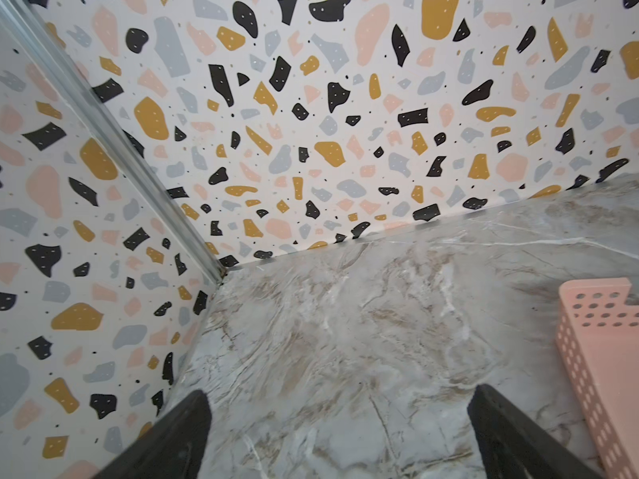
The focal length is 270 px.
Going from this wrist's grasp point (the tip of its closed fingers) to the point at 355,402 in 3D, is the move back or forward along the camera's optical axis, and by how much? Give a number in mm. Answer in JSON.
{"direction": "forward", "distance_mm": 248}

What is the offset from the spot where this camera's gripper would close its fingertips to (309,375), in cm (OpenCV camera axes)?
(-2.0, 13.3, 29.7)

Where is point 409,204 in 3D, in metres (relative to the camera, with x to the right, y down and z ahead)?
(0.193, -0.069, 0.561)

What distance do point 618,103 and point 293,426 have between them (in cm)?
69.5

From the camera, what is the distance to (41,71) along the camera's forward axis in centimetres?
44.2

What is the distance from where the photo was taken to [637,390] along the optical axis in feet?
0.798

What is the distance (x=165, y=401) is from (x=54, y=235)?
312mm

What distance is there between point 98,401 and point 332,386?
34.6 centimetres

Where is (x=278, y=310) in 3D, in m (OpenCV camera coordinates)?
(-0.073, 0.125, 0.504)

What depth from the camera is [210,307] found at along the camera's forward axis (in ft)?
1.916

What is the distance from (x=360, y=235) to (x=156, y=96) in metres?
0.444

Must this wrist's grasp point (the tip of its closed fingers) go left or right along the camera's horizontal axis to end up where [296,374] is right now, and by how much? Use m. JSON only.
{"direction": "left", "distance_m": 0.039}

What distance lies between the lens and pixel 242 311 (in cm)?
53.7

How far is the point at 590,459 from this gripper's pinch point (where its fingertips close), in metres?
0.313

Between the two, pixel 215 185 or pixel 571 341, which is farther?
pixel 215 185

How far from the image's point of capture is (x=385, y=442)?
29.7 centimetres

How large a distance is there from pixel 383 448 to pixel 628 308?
0.995 feet

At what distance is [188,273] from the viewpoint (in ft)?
2.029

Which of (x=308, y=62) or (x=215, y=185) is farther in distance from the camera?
(x=215, y=185)

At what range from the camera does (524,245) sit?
0.421 metres

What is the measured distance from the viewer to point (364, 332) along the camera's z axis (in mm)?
409

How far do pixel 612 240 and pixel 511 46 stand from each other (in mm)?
314

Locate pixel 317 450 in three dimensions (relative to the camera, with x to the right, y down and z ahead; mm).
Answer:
(-2, 237, 317)

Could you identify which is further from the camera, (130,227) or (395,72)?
(130,227)

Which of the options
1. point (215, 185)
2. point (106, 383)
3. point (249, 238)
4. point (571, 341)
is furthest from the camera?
point (249, 238)

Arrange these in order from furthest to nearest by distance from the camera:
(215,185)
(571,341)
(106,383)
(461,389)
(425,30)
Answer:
1. (215,185)
2. (106,383)
3. (425,30)
4. (461,389)
5. (571,341)

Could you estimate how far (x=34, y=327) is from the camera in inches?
14.69
